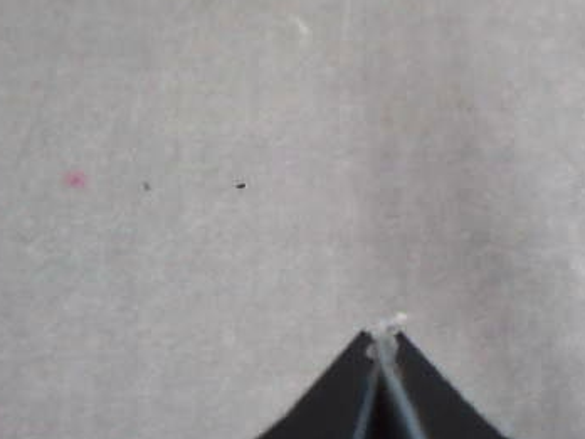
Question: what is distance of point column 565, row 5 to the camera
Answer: Approximately 55.5 cm.

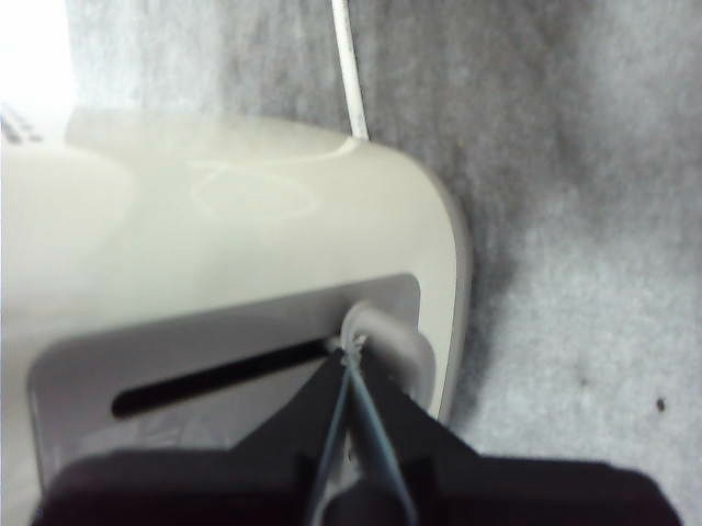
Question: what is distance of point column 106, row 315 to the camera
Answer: Approximately 10.2 cm.

